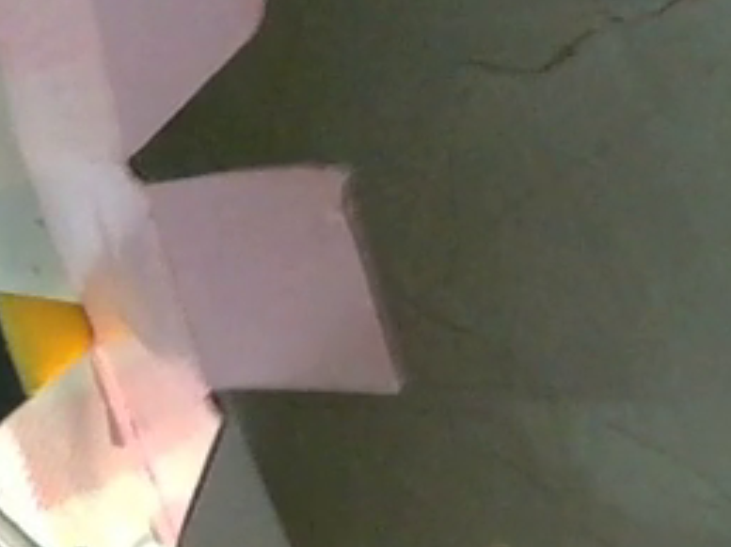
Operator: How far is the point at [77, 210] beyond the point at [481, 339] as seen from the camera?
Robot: Approximately 143 millimeters.
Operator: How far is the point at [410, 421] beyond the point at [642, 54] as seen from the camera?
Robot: Approximately 79 millimeters.
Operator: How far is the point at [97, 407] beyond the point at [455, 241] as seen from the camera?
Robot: Approximately 202 millimeters.
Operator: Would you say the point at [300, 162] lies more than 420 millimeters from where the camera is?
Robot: No.
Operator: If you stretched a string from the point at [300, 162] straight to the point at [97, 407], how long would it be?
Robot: Approximately 204 millimeters.
